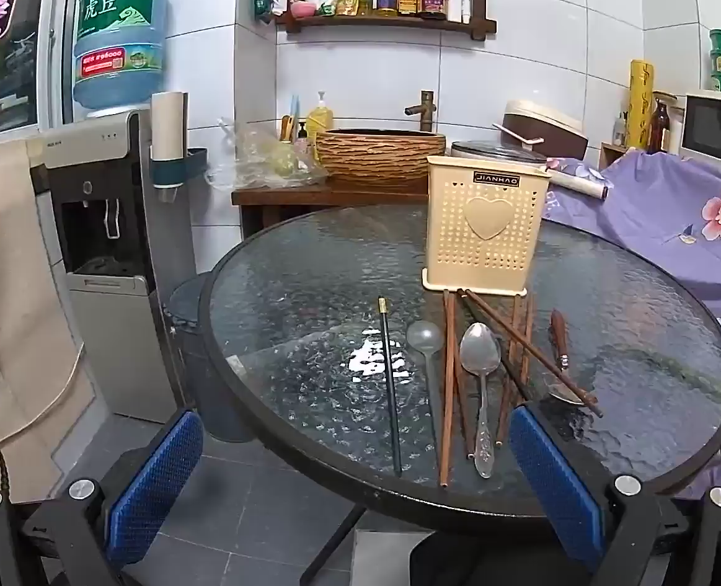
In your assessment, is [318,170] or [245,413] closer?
[245,413]

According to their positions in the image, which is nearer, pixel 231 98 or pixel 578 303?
pixel 578 303

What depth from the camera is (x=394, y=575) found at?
634mm

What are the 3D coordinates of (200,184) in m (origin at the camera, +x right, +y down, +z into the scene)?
(-0.469, -0.320, 1.017)

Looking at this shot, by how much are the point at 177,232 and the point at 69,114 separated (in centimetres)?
52.9

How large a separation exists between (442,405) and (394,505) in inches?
3.66

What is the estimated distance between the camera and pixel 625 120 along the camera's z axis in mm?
1096

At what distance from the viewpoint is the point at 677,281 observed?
0.514 meters

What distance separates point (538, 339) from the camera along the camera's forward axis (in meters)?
0.366

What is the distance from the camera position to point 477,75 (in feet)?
3.854

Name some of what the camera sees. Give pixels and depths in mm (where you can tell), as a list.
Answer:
- cream perforated utensil holder [485, 226]: 414 mm
- basin [380, 154]: 931 mm
- round glass table [296, 278]
- clear plastic spoon [425, 337]
- wooden-handled spoon [559, 340]: 348 mm
- water dispenser [110, 227]

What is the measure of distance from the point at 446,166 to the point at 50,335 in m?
1.084

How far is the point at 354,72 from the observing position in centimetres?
120.7

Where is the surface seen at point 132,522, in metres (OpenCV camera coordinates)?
(-0.051, 0.051, 0.063)

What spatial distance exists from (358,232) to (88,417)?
3.488 ft

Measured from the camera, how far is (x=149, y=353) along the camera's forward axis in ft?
3.104

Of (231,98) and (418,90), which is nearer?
(231,98)

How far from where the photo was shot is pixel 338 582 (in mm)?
685
